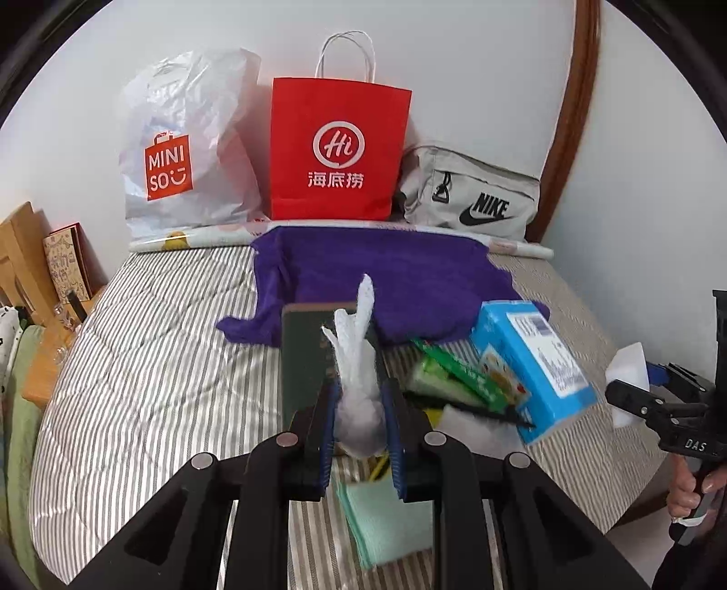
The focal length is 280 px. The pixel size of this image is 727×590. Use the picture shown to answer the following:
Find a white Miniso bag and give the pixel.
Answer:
(182, 150)

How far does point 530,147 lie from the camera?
0.546 metres

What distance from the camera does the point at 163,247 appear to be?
0.370 m

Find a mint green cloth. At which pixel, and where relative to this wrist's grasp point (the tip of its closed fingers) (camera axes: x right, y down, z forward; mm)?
(386,513), offset (19, 100, 23)

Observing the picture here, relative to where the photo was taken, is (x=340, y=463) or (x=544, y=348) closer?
(x=340, y=463)

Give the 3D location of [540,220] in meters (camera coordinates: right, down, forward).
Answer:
(0.543, -0.283, 0.676)

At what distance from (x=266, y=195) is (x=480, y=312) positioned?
423 mm

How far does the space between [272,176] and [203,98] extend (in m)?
0.192

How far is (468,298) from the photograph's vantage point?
38.1cm

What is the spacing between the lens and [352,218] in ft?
1.653

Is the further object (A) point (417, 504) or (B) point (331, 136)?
(B) point (331, 136)

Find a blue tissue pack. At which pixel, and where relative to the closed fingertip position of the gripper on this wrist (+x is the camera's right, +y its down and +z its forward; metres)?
[532, 363], offset (0.169, 0.013, 0.101)

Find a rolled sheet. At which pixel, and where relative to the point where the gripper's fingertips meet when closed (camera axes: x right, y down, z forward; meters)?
(196, 236), offset (-0.260, -0.160, 0.250)

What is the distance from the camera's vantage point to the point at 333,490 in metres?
0.185

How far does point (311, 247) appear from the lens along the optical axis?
40.9 cm

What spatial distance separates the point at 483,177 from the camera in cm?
47.1

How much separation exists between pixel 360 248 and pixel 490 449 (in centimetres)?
34.2

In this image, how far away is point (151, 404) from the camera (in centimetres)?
20.6

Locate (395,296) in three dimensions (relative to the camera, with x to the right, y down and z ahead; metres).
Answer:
(0.048, -0.024, 0.364)

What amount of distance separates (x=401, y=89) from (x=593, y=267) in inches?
24.67

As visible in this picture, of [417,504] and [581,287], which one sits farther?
[581,287]

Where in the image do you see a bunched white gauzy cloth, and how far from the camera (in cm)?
(357,363), 13.1 cm

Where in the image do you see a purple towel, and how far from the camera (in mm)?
(386,277), 395 mm
